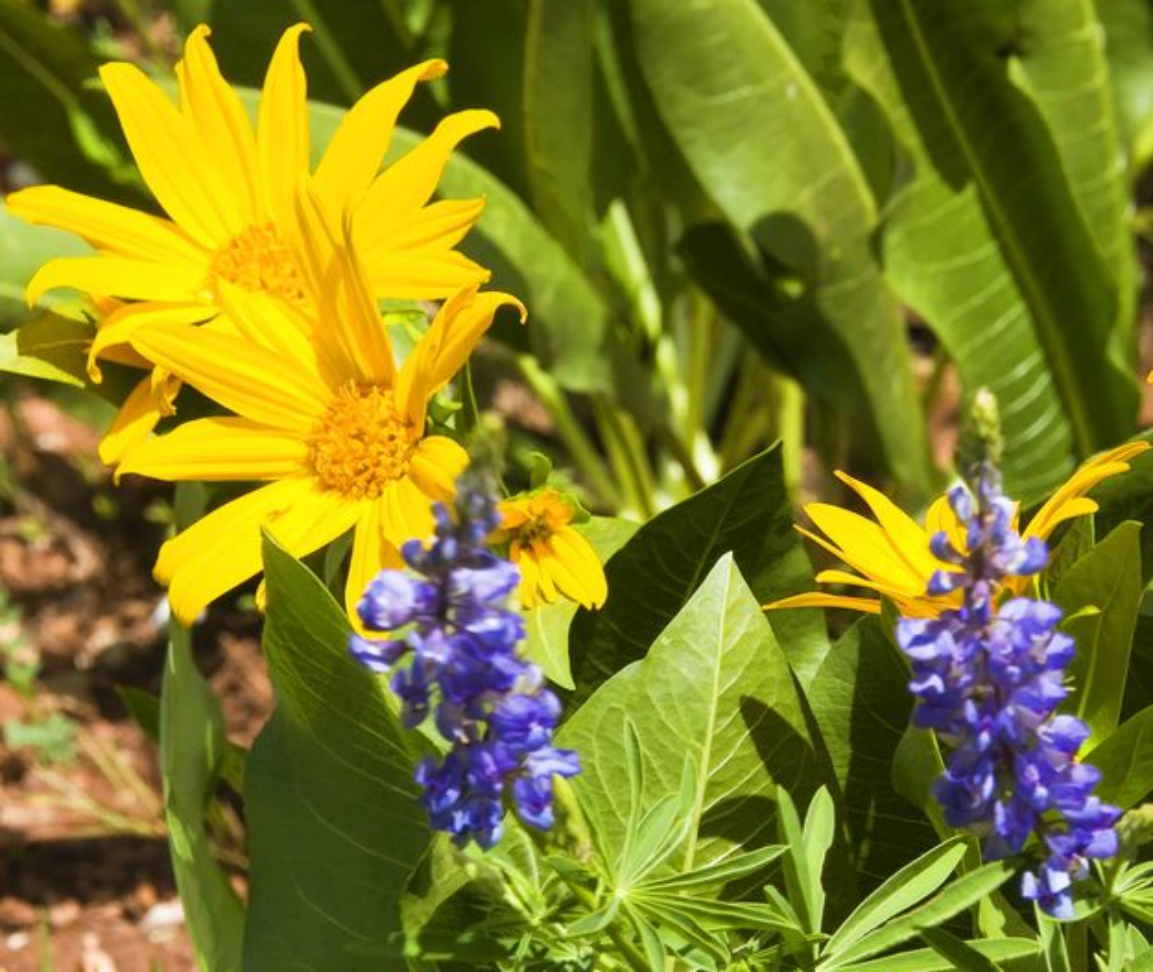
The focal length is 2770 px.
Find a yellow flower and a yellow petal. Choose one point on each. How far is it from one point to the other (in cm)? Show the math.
Yellow flower: pixel (251, 205), depth ≈ 55.1 cm
Yellow petal: pixel (283, 126), depth ≈ 53.8 cm
Difference across the image ≈ 1.6 cm
Depth difference = 55.1 - 53.8 = 1.3 cm
Straight-line distance = √(difference across the image² + depth difference²) = √(1.6² + 1.3²) = 2.1 cm
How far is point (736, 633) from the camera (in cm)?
51.0
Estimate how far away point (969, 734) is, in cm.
41.7
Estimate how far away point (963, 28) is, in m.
0.69
